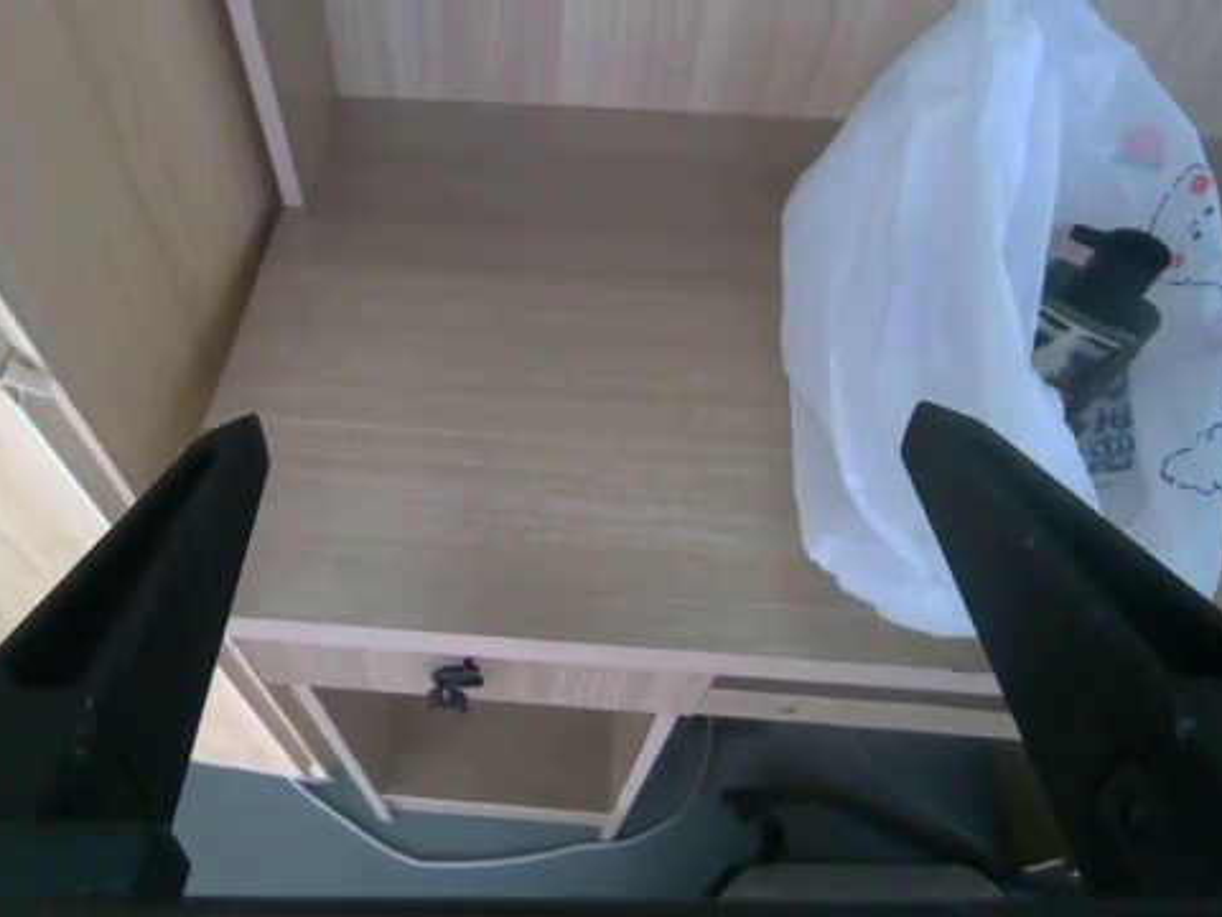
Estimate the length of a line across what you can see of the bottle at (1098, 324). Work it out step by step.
Physical span ≈ 9.4 cm
Opposite edges: (1084, 406), (1115, 230)
Span in the image = sqrt((1115 - 1084)^2 + (406 - 230)^2) = 179 px
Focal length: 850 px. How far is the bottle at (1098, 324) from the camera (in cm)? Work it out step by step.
Distance = focal length * physical span / span in the image = 850 * 9.4 / 179 = 44.6 cm
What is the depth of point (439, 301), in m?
0.551
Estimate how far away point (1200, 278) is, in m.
0.430
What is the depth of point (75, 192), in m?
0.400
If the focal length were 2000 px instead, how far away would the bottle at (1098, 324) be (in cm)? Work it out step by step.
Distance = focal length * physical span / span in the image = 2000 * 9.4 / 179 = 105.0 cm
